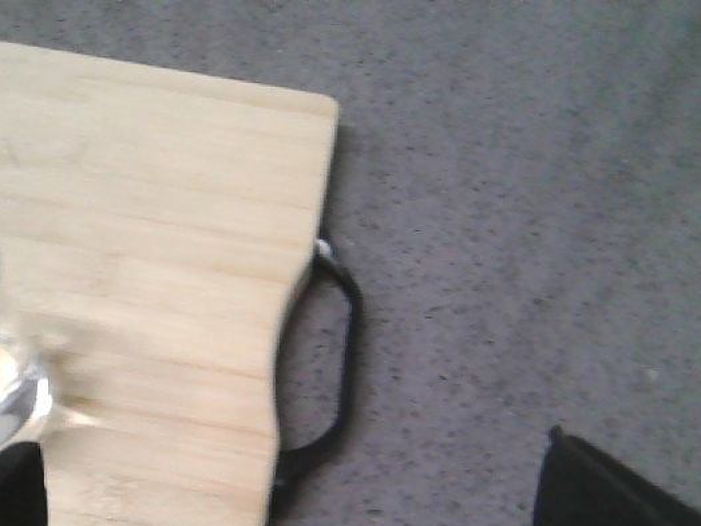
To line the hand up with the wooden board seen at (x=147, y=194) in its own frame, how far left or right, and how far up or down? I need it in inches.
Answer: left: 2.3 inches, up: 0.9 inches
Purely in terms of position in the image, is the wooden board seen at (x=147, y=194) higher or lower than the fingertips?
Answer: higher
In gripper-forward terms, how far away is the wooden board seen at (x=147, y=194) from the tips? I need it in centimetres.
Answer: 15.6 centimetres
